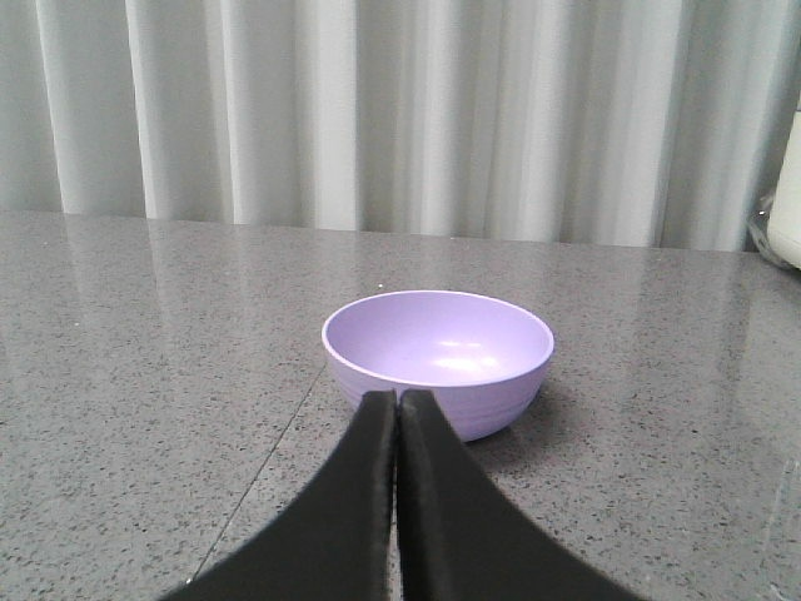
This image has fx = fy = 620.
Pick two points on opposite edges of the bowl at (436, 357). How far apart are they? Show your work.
Physical span ≈ 12.9 cm
Edges: (324, 324), (539, 387)
Span in pixels = √((539 - 324)² + (387 - 324)²) = 224 px
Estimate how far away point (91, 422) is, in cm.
37.1
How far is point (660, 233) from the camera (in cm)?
77.2
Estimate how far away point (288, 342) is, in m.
0.479
